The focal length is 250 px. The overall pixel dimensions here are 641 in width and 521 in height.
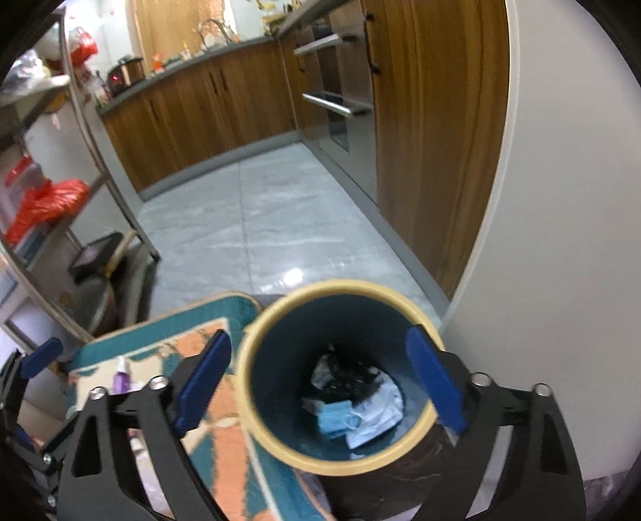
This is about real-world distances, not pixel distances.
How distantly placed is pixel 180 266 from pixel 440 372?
3.179ft

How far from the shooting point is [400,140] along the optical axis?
45.5 centimetres

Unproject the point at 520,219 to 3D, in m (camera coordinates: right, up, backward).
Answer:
(0.158, 0.036, -0.146)

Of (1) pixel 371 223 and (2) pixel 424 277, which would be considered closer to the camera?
(2) pixel 424 277

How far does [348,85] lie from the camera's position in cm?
55.3

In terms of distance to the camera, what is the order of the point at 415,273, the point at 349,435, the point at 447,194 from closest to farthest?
the point at 349,435 → the point at 447,194 → the point at 415,273

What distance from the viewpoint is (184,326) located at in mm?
369

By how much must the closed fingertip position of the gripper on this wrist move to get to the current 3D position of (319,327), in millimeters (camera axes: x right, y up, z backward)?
(-4, -64, -263)

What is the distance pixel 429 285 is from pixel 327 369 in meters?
0.328

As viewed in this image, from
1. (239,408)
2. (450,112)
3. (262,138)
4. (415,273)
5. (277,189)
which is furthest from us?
(262,138)

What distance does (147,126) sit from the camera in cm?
105.8

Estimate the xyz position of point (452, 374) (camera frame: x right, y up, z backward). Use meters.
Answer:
(0.047, -0.039, -0.072)

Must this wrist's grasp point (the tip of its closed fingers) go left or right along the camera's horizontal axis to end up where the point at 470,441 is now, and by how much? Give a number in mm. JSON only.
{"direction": "right", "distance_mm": 38}

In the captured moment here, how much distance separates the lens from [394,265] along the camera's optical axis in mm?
701

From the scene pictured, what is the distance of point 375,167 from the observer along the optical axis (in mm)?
626

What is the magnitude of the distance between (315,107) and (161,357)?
41.78 inches

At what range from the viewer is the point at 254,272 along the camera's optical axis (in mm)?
764

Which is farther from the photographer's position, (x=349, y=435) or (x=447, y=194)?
(x=447, y=194)

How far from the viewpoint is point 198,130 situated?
1.225 m

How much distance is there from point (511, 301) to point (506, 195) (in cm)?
9.8

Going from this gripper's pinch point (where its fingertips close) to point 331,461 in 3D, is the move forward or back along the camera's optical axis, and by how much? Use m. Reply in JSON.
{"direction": "forward", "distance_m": 0.068}

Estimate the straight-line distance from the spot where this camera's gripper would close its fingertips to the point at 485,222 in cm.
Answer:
18.5

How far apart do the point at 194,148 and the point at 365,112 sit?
4.076ft

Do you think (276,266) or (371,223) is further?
(371,223)

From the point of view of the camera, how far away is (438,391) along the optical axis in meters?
0.075

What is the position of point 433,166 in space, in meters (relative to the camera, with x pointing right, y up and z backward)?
(0.203, 0.178, -0.389)

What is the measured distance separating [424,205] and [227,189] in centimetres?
107.2
